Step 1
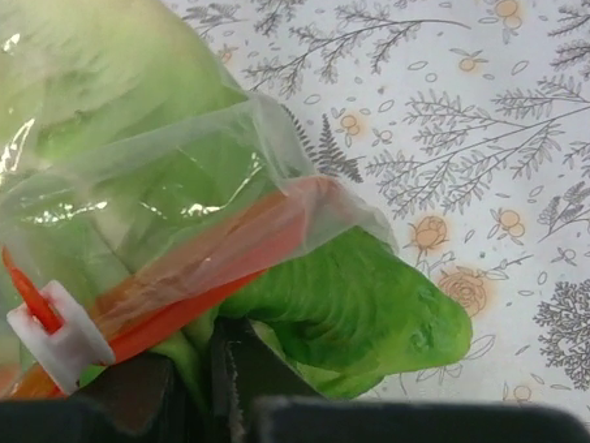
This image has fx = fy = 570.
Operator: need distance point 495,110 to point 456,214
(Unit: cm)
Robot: About 7 cm apart.
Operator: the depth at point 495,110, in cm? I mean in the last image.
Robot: Around 36 cm.
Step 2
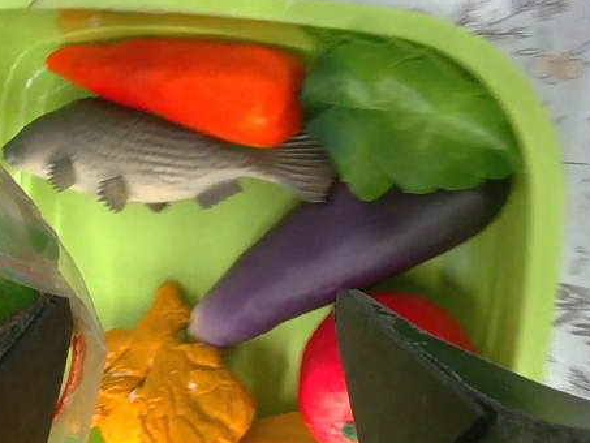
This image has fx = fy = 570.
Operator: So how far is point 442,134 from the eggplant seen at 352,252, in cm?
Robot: It's about 6 cm.
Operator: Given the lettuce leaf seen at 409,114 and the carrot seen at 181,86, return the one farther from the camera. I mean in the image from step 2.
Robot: The carrot is the farther one.
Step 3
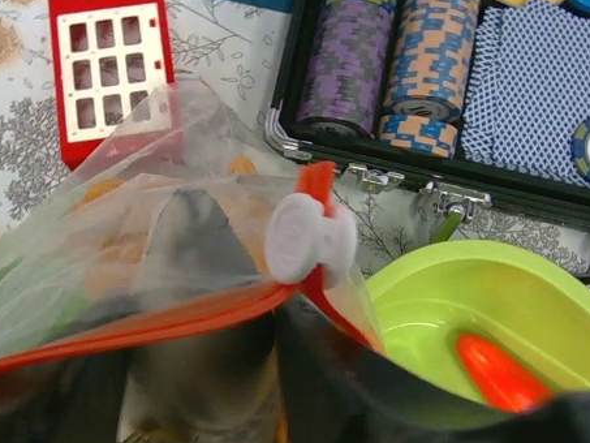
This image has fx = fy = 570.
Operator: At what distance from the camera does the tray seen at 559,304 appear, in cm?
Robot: The tray seen at 559,304 sits about 25 cm away.
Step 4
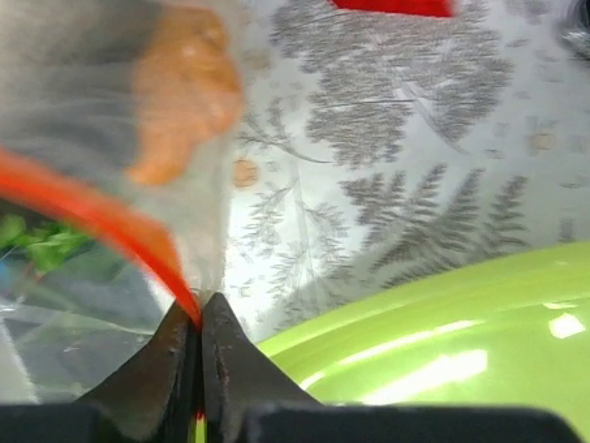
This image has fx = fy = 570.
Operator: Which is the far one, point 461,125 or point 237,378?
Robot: point 461,125
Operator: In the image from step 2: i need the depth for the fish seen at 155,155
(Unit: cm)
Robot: The camera is 29 cm from the fish seen at 155,155.
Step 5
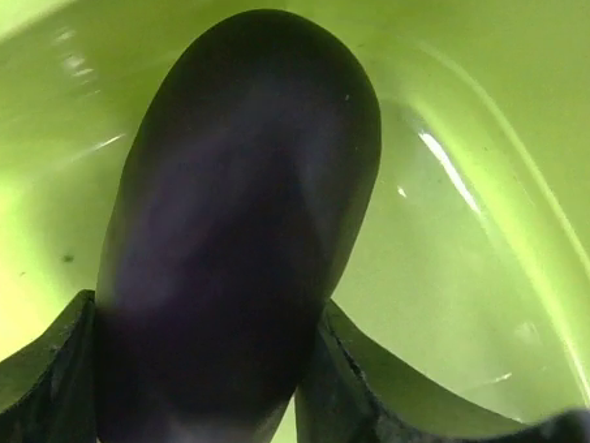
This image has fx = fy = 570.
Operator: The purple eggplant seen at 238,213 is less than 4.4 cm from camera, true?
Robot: No.
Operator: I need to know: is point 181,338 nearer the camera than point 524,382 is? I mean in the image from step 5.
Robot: Yes.
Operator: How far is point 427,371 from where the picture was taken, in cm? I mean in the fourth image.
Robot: Around 31 cm.
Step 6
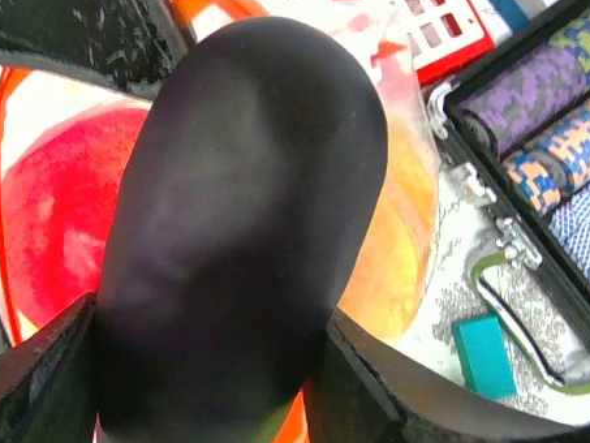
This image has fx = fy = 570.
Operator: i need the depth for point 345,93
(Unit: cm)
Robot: It's about 9 cm away.
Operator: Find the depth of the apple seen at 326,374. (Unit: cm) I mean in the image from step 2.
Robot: It's about 23 cm away.
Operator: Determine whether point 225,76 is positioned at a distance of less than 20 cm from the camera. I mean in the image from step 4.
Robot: No.
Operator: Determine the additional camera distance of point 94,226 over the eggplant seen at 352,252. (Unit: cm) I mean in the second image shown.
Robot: Roughly 12 cm farther from the camera.
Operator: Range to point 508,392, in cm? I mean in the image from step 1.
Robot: Somewhere near 33 cm.
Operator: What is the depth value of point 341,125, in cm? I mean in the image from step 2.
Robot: Roughly 23 cm.
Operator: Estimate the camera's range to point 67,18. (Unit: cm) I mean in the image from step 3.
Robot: Close to 29 cm.
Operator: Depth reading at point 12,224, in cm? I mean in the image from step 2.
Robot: The camera is 13 cm from point 12,224.
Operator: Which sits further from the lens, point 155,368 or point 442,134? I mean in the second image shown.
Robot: Point 155,368 is farther.
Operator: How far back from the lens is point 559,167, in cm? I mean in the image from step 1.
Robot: I'd estimate 35 cm.
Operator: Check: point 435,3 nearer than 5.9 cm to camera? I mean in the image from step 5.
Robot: No.
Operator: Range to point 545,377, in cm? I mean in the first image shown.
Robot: Looks like 33 cm.
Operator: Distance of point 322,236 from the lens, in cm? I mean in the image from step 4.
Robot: Approximately 33 cm.
